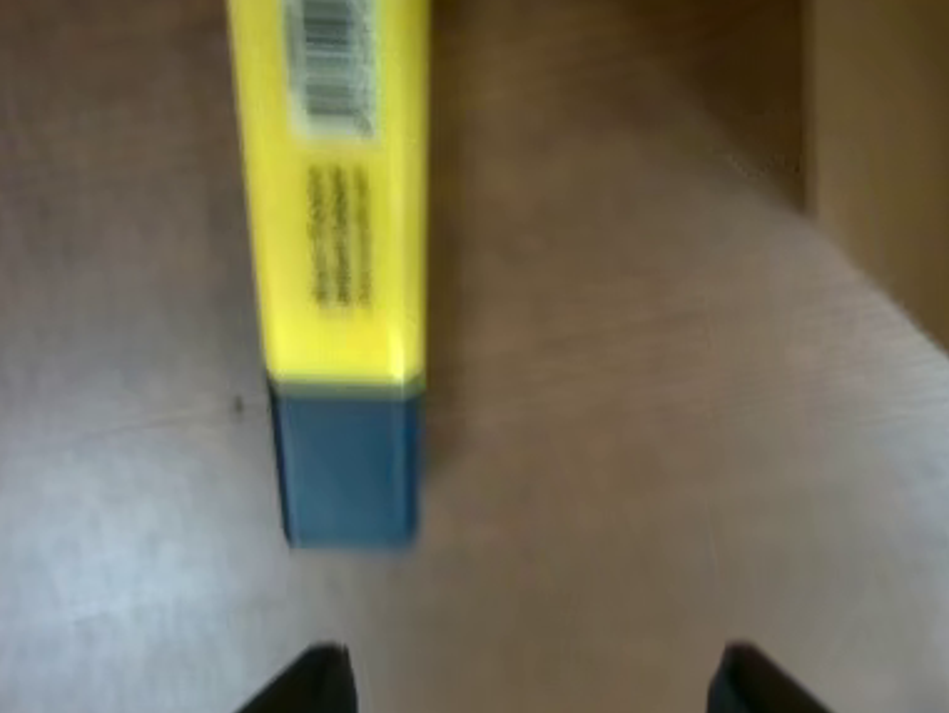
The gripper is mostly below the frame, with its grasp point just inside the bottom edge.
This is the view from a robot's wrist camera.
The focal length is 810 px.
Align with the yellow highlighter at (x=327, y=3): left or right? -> Left.
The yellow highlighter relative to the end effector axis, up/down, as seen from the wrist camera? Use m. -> 0.072 m up.
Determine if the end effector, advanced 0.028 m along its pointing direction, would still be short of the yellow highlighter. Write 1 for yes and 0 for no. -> 1
